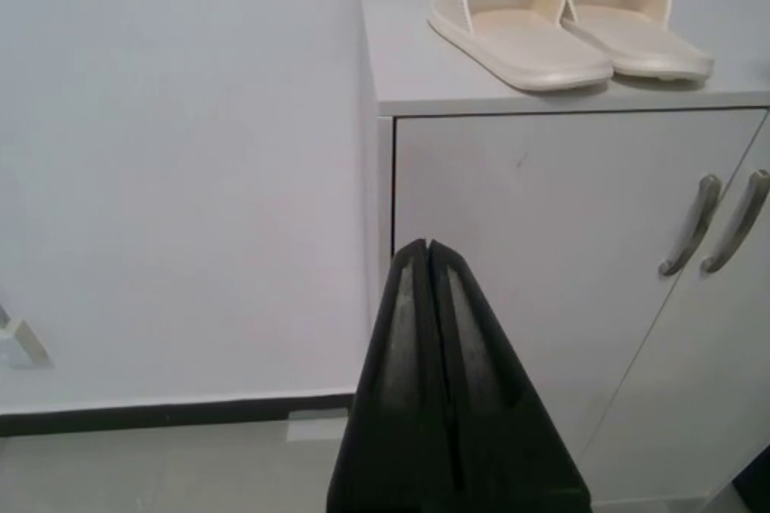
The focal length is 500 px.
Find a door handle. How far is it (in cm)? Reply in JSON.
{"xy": [710, 188], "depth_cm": 33.8}
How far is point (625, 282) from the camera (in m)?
0.40
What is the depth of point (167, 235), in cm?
65.1
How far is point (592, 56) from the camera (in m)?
0.29
